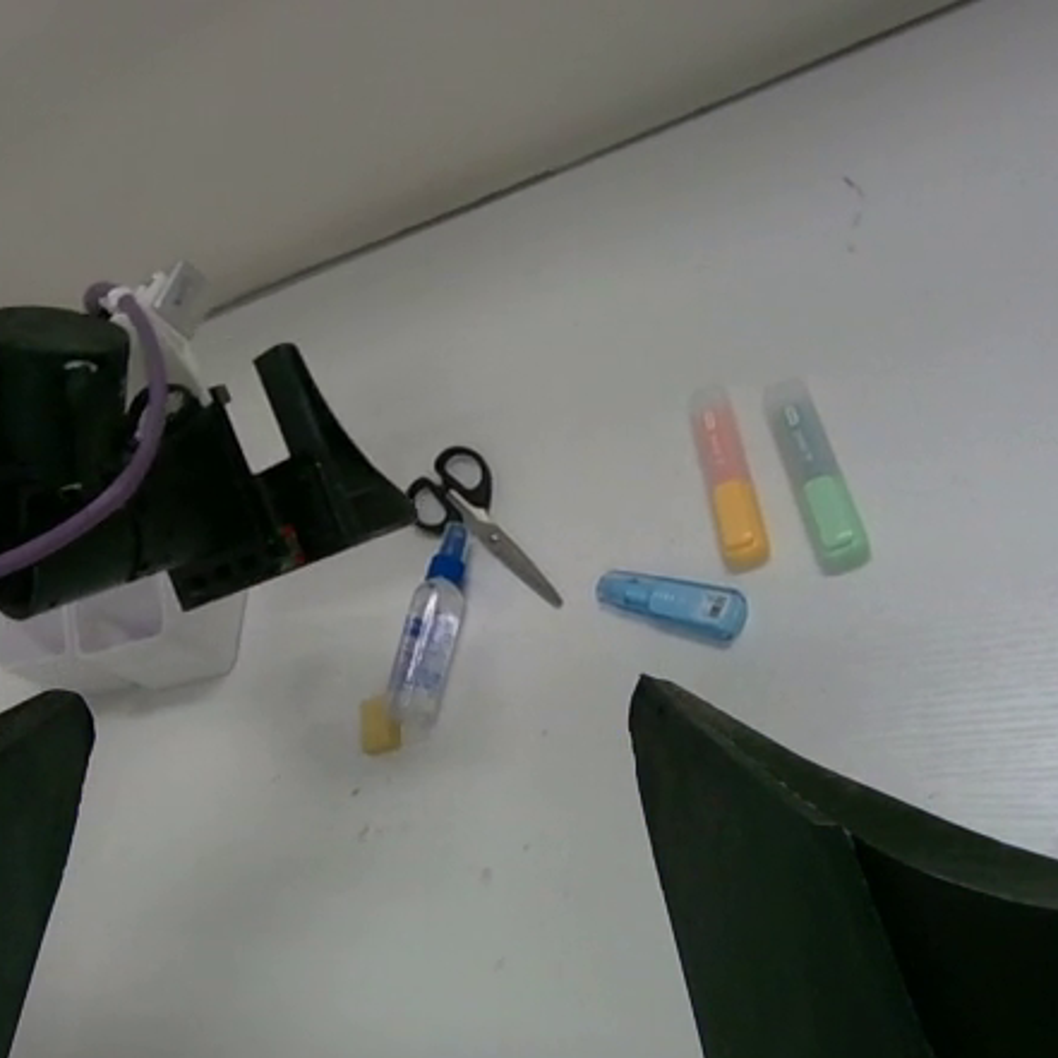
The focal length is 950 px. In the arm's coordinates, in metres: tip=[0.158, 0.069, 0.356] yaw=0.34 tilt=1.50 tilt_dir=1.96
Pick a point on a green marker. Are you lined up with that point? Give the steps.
Green marker: pixel (831, 517)
Going straight down, the gripper lands at: (862, 1024)
Offset right in the picture: about 0.052 m (measured in the arm's xy plane; from this camera angle, the point appears left of the landing spot)
Offset up in the picture: about 0.224 m
Picture right, in the arm's axes = (cos(yaw), sin(yaw)) = (cos(0.34), sin(0.34)) = (0.943, 0.333)
Picture up, in the arm's axes = (-sin(yaw), cos(yaw)) = (-0.333, 0.943)
Move = offset right * picture right + offset up * picture up = 0.052 * (0.943, 0.333) + 0.224 * (-0.333, 0.943) = (-0.026, 0.229) m
New position = tip + move = (0.158, 0.069) + (-0.026, 0.229) = (0.132, 0.298) m
Distance to move = sqrt((-0.026)^2 + 0.229^2) = 0.230 m
Lined up (within 0.02 m)? 0.230 >= 0.02, so no
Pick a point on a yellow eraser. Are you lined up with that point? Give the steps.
Yellow eraser: pixel (377, 730)
Going straight down, the gripper lands at: (862, 1024)
Offset right in the picture: about -0.229 m
Offset up in the picture: about 0.190 m
Picture right, in the arm's axes = (cos(yaw), sin(yaw)) = (cos(0.34), sin(0.34)) = (0.943, 0.333)
Picture up, in the arm's axes = (-sin(yaw), cos(yaw)) = (-0.333, 0.943)
Move = offset right * picture right + offset up * picture up = -0.229 * (0.943, 0.333) + 0.190 * (-0.333, 0.943) = (-0.279, 0.103) m
New position = tip + move = (0.158, 0.069) + (-0.279, 0.103) = (-0.121, 0.172) m
Distance to move = sqrt((-0.279)^2 + 0.103^2) = 0.297 m
Lined up (within 0.02 m)? 0.297 >= 0.02, so no
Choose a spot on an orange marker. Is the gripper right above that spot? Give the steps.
Orange marker: pixel (735, 505)
Going straight down, the gripper lands at: (862, 1024)
Offset right in the picture: about 0.010 m (measured in the arm's xy plane; from this camera angle, the point appears left of the landing spot)
Offset up in the picture: about 0.250 m
Picture right, in the arm's axes = (cos(yaw), sin(yaw)) = (cos(0.34), sin(0.34)) = (0.943, 0.333)
Picture up, in the arm's axes = (-sin(yaw), cos(yaw)) = (-0.333, 0.943)
Move = offset right * picture right + offset up * picture up = 0.010 * (0.943, 0.333) + 0.250 * (-0.333, 0.943) = (-0.074, 0.239) m
New position = tip + move = (0.158, 0.069) + (-0.074, 0.239) = (0.084, 0.308) m
Distance to move = sqrt((-0.074)^2 + 0.239^2) = 0.250 m
Lined up (within 0.02 m)? 0.250 >= 0.02, so no
